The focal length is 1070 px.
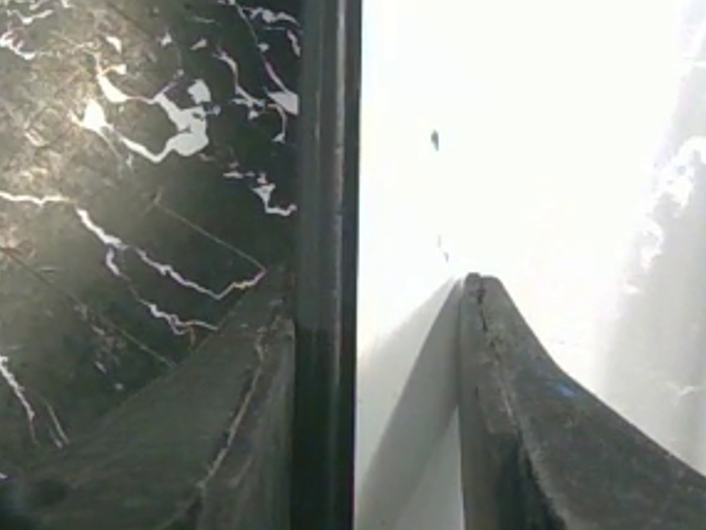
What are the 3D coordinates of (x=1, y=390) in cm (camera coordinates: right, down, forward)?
(-10.6, 3.7, 33.2)

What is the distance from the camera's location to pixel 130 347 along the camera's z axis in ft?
1.117

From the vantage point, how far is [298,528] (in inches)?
4.72

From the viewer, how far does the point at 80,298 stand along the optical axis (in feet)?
1.105

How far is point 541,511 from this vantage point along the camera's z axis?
71 mm

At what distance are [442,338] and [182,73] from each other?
22.3 centimetres

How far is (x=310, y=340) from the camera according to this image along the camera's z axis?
0.118 metres

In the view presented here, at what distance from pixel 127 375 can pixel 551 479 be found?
27.6 cm

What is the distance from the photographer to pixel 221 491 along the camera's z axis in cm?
8.0

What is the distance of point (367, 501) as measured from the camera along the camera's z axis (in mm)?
125

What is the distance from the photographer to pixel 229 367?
107 millimetres

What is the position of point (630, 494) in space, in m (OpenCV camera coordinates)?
(0.020, 0.016, 0.076)

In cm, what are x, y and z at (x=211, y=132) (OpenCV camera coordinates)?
(-4.5, -4.3, 34.5)

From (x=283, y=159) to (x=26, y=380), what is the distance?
105mm

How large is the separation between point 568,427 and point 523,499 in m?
0.015

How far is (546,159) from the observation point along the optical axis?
0.584 ft
